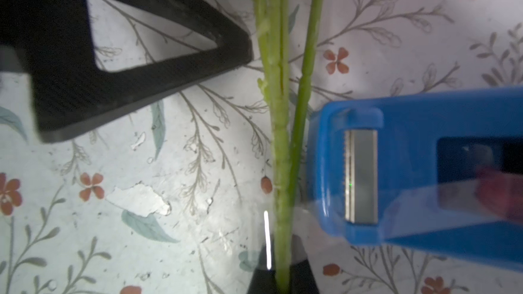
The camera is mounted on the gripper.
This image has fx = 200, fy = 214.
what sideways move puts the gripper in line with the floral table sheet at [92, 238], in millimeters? left by 99 mm
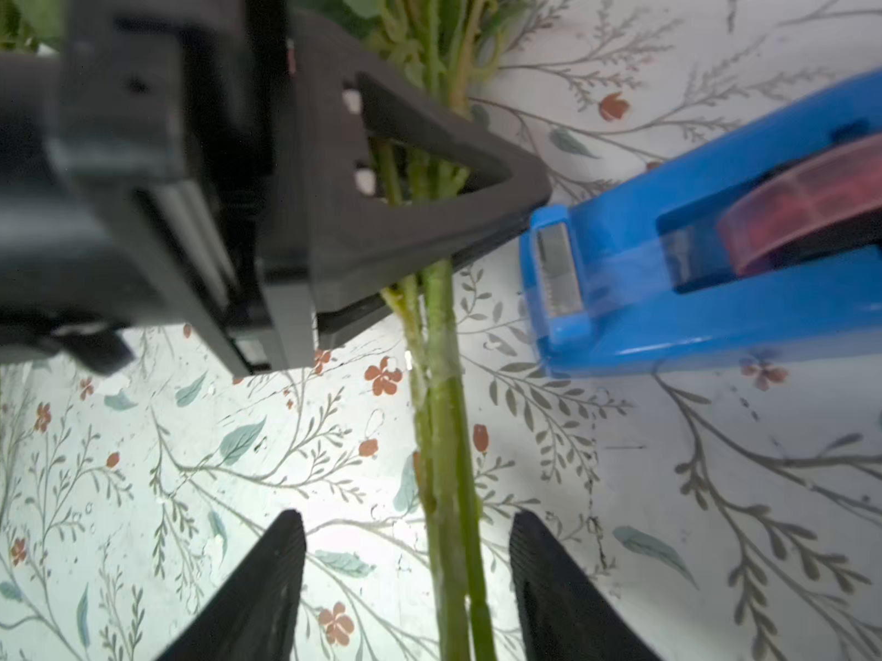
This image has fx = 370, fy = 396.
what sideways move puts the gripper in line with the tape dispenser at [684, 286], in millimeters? right by 75 mm
